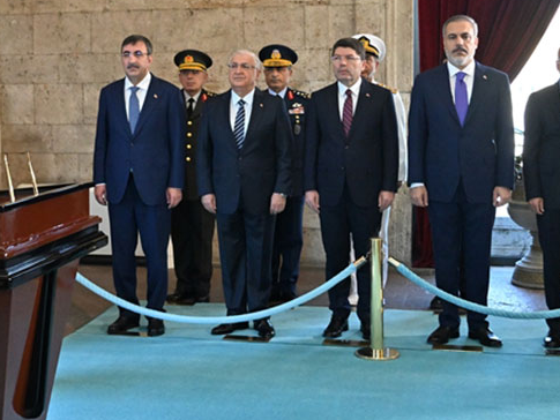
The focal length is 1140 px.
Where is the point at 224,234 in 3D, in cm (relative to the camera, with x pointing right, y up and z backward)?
(-31, -14, -638)

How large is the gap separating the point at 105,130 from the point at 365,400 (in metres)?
2.36

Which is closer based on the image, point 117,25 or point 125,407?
point 125,407

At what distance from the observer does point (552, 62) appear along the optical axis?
28.7 feet

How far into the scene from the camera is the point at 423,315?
692 centimetres

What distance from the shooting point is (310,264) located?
346 inches

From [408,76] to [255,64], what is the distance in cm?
241

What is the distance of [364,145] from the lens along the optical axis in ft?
20.1

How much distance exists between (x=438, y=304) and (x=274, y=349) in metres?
1.08

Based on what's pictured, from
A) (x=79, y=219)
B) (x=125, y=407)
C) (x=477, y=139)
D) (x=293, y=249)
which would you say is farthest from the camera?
(x=293, y=249)

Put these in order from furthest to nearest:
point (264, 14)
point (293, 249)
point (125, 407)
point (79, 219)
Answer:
point (264, 14)
point (293, 249)
point (125, 407)
point (79, 219)

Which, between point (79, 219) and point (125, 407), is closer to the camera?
point (79, 219)

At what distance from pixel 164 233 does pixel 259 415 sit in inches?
77.4

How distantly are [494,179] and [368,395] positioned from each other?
1487mm

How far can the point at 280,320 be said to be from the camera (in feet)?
22.2

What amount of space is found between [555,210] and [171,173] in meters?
2.07

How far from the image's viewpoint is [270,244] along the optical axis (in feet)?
21.2

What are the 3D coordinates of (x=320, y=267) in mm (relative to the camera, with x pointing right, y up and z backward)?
(306, -439, -8747)

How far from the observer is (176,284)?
796 centimetres

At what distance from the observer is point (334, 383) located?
5226 mm

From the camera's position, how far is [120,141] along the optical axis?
6.34 meters

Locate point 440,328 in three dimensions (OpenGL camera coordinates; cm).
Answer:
(85, -63, -612)
